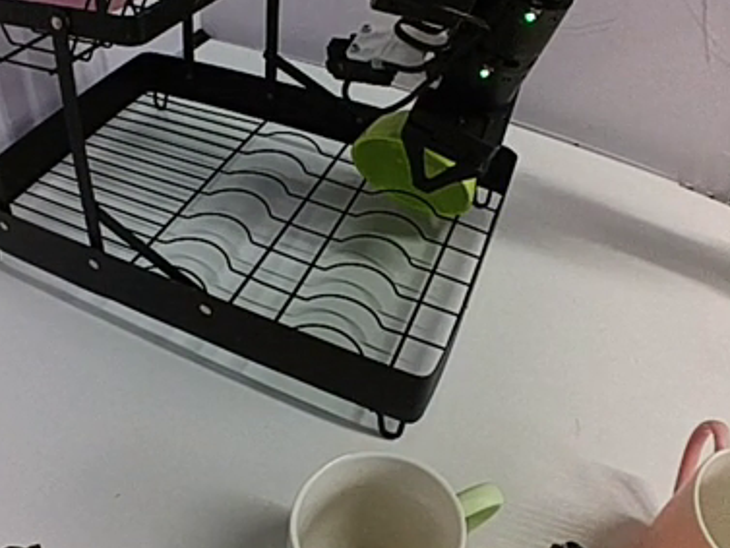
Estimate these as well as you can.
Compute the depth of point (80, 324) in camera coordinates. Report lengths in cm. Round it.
Roughly 47 cm.
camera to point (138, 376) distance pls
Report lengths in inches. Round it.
Its depth is about 18 in.
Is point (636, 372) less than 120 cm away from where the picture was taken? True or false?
True
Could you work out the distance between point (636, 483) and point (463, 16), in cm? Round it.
They're about 34 cm apart.
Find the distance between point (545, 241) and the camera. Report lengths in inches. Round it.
Looks like 24 in.
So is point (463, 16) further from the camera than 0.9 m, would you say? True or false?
False
